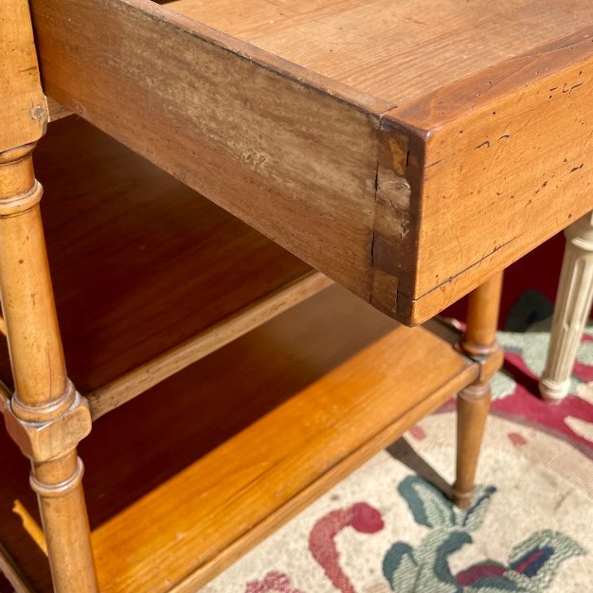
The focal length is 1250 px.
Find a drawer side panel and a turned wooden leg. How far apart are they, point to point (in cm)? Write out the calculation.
Drawer side panel: at (213, 116), depth: about 75.2 cm
Turned wooden leg: at (480, 387), depth: about 130.5 cm
Difference across the image: about 37.8 cm
Depth difference = 130.5 - 75.2 = 55.3 cm
Straight-line distance = sqrt(difference across the image^2 + depth difference^2) = sqrt(37.8^2 + 55.3^2) = 67.0 cm
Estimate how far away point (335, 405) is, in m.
1.229
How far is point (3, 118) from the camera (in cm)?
85.7
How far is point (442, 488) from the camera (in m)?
1.357
